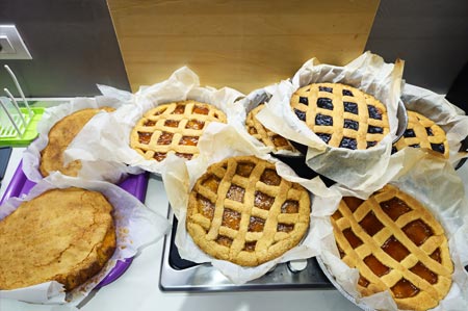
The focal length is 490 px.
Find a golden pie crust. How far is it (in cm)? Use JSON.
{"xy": [247, 211], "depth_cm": 98.4}
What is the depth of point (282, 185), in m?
1.00
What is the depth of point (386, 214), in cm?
101.2
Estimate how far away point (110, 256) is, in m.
0.97
